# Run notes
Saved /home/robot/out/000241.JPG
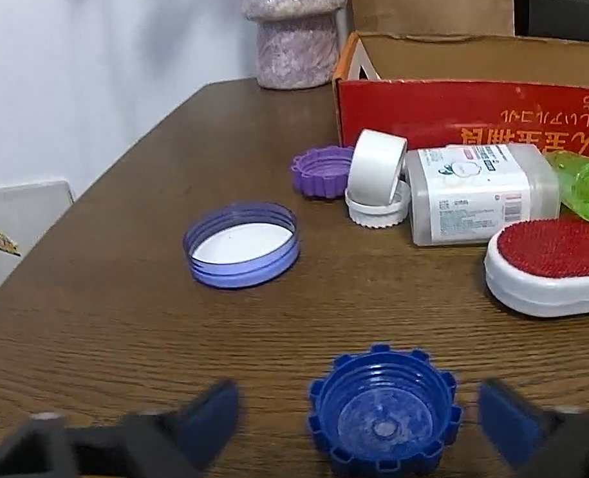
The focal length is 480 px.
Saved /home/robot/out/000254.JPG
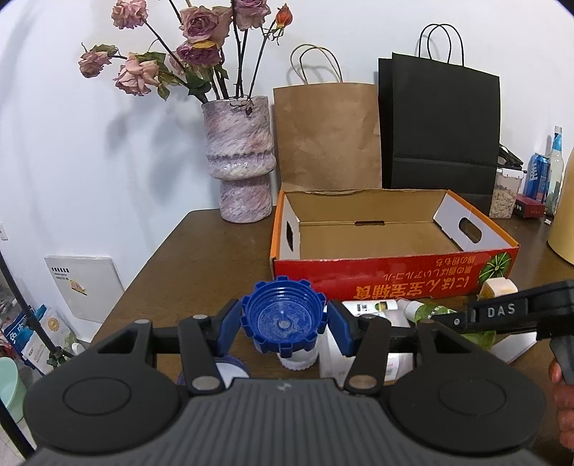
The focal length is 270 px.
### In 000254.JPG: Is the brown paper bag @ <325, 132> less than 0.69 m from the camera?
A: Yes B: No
A

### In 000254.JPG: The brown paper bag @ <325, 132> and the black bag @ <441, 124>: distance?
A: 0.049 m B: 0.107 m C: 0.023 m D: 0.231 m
D

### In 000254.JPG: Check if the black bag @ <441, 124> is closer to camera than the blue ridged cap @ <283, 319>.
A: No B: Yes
A

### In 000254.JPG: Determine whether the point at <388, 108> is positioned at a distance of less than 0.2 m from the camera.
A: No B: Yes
A

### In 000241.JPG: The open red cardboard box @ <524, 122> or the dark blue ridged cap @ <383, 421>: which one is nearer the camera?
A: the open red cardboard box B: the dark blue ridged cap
B

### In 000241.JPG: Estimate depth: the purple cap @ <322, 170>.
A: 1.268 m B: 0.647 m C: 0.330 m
C

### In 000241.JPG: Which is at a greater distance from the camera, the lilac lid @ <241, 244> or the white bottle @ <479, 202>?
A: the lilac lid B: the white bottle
A

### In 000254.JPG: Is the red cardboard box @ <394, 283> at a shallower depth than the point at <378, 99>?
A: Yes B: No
A

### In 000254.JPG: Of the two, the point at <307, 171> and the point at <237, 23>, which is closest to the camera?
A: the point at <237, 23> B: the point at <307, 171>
A

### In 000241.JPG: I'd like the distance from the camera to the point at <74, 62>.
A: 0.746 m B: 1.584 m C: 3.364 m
A

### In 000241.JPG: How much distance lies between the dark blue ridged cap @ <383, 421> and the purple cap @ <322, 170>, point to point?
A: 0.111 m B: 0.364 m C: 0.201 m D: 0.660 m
C

